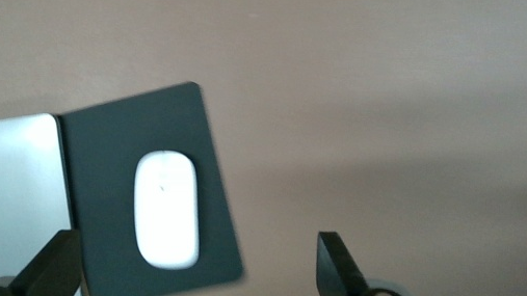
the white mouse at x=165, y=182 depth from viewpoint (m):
0.388
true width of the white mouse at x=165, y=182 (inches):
2.4
